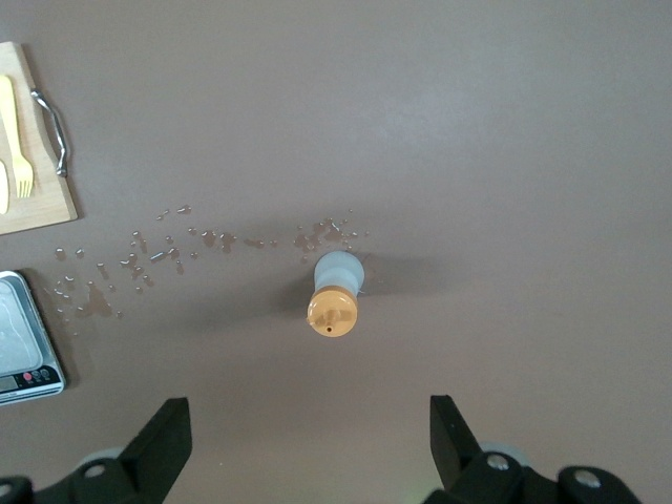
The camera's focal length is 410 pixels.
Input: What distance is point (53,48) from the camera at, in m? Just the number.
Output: 0.539
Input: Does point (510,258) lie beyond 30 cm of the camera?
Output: Yes.
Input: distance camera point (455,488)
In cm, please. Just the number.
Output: 9.3
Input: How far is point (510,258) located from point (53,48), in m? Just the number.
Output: 0.685
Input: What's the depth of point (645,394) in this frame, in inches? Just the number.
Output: 23.6
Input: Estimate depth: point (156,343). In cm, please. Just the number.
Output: 62.6
